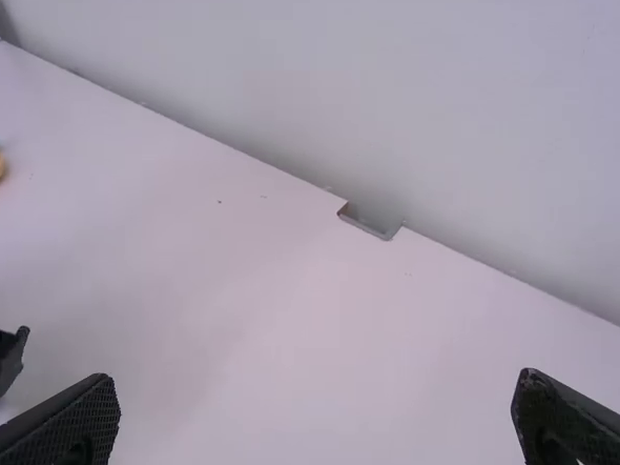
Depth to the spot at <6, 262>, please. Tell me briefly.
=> About 368 millimetres.
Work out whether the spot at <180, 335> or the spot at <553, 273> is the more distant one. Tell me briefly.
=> The spot at <553, 273>, it's more distant.
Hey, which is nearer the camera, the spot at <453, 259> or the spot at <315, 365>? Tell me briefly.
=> The nearer one is the spot at <315, 365>.
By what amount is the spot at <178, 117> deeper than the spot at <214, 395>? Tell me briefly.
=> 303 millimetres farther.
